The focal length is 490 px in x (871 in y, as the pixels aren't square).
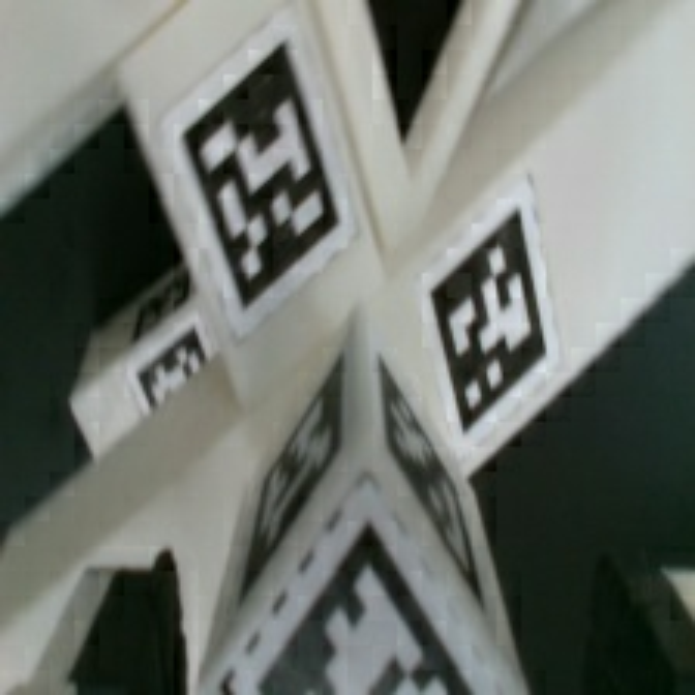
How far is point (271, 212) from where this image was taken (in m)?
0.086

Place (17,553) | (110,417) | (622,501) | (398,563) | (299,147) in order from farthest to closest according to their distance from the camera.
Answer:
(622,501) → (110,417) → (17,553) → (299,147) → (398,563)

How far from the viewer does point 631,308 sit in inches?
4.11

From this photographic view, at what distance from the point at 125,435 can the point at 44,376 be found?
0.087 metres

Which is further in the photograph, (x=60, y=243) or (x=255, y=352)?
(x=60, y=243)

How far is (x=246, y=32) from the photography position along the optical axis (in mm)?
79

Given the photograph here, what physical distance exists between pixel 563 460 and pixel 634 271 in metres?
0.135

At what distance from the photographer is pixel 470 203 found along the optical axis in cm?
9.4

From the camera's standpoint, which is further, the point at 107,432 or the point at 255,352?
the point at 107,432

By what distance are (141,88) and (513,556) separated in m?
0.206

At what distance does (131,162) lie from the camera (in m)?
0.171

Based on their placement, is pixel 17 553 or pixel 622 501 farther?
pixel 622 501

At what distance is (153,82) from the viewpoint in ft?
0.255

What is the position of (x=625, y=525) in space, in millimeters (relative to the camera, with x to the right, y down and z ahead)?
(133, 51, 241)

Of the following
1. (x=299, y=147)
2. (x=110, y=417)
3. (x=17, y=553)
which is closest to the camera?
(x=299, y=147)

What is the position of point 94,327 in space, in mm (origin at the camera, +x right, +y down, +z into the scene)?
(-94, -3, 179)

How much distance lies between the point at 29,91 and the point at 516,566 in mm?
220

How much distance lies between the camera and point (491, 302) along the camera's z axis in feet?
0.322

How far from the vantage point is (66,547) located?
0.329 ft

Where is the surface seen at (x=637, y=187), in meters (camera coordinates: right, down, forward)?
(0.058, -0.018, 0.100)

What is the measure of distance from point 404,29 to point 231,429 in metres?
0.119

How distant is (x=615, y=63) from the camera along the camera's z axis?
9.4 cm

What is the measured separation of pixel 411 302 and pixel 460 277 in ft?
0.034
